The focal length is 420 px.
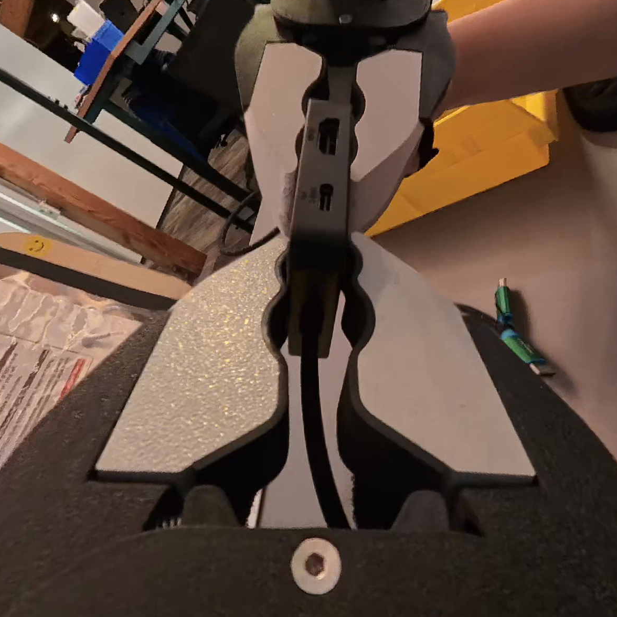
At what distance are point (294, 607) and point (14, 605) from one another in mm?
33

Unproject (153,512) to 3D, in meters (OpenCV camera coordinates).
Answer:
(-0.021, 0.027, 0.062)

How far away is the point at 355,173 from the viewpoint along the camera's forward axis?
5.59 inches

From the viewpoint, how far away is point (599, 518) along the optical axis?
6.0cm

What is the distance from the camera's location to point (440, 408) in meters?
0.075

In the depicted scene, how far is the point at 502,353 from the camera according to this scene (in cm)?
8.5

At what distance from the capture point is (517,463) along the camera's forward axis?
67 millimetres

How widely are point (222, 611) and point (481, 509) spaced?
3.6 centimetres

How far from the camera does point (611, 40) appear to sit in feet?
0.768

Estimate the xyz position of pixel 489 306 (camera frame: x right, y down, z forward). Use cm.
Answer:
(15.0, -0.6, 34.4)

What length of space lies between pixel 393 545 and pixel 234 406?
0.033m

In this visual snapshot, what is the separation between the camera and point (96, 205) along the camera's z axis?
287.8cm

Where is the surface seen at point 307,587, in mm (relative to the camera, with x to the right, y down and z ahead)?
(0, 32, 53)

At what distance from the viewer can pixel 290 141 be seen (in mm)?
149

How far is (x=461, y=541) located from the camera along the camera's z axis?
5.5 centimetres
